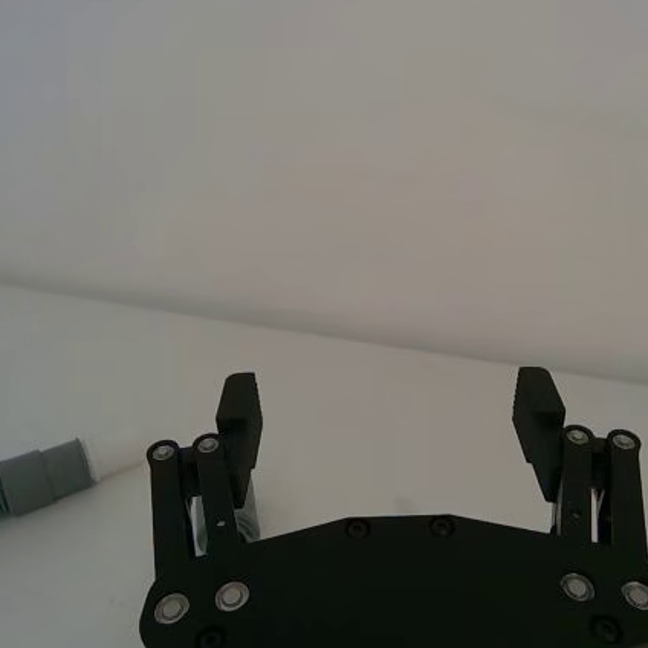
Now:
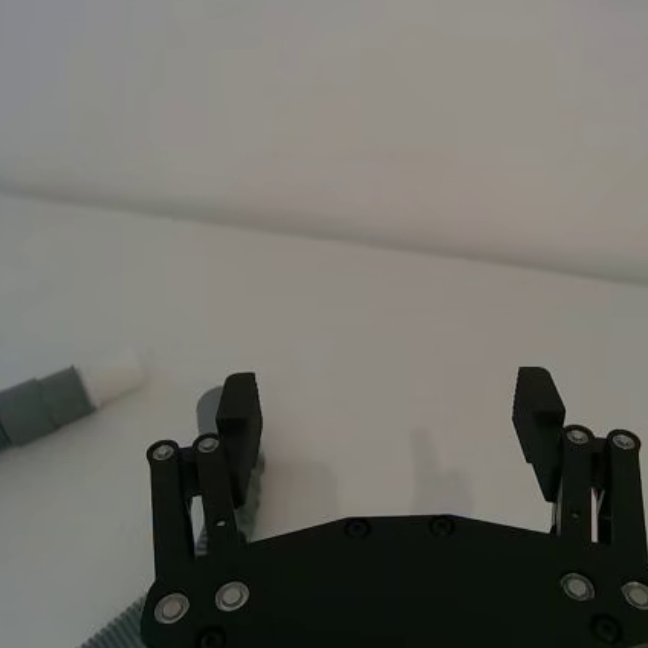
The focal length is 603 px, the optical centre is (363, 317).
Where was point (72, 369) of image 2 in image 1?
[77, 441]
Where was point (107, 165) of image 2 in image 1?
[122, 263]
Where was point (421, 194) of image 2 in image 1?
[413, 295]
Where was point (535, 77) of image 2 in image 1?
[514, 191]
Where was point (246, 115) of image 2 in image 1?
[255, 220]
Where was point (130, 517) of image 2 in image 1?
[122, 588]
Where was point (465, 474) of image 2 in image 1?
hidden
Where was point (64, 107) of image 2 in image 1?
[89, 210]
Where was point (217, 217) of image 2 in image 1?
[221, 314]
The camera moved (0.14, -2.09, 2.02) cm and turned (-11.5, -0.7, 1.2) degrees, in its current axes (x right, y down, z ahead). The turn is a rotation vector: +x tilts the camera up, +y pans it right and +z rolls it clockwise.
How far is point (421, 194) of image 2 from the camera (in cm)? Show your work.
In image 1: (413, 295)
Lens distortion: small
Corrected for the turn = (413, 295) rotated by (11.5, 0.7, -1.2) degrees = (420, 170)
Disparity in y = 170 − 194 = -24 px
Pixels from centre = 170 − 317 = -147 px
Depth = (focal length × move down − pixels from centre × move ahead) ÷ disparity = (603 × (-2.09) − (-147) × 2.02) ÷ (-24) = (-1260.27 − (-296.94)) ÷ (-24) = -963.33 ÷ (-24) = 40.1 cm
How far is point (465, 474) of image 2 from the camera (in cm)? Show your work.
In image 1: hidden, so can't triangulate
Depth by eye ≈ 28.4 cm
